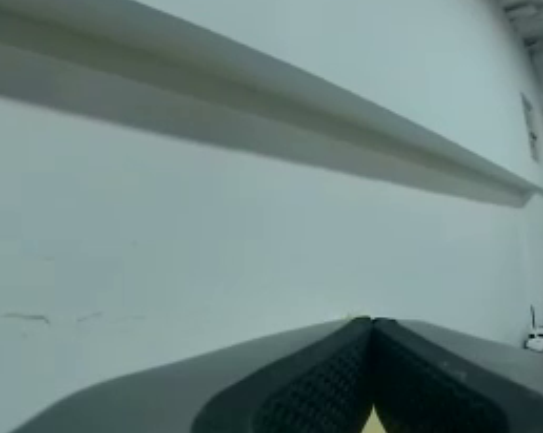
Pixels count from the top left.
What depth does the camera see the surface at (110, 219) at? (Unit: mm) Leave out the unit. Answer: 565
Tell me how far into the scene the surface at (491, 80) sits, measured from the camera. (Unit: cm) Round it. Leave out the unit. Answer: 141
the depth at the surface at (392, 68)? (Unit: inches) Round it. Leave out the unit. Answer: 32
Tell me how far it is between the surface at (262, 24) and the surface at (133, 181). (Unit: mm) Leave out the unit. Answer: 379
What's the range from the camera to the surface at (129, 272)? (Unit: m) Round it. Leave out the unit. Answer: 0.58
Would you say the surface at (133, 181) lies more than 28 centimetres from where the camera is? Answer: yes
